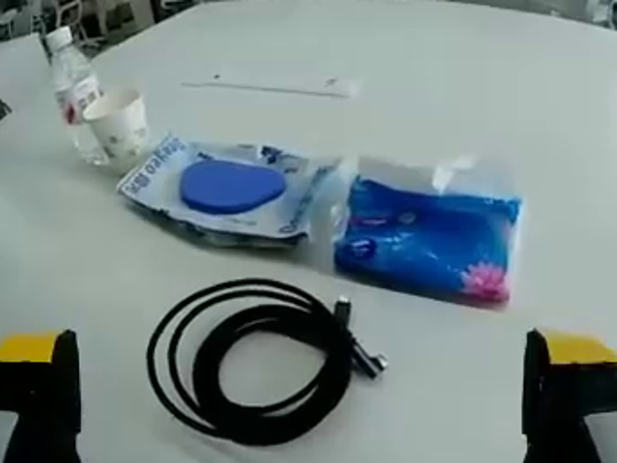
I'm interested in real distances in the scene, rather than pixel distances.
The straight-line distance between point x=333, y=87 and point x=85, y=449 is 21 inches.
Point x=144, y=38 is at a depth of 35 inches.
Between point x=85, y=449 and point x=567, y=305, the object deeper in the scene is point x=567, y=305.
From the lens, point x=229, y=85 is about 22 inches away.
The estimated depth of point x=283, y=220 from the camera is 13 inches.
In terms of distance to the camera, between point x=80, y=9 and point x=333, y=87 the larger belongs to point x=80, y=9.
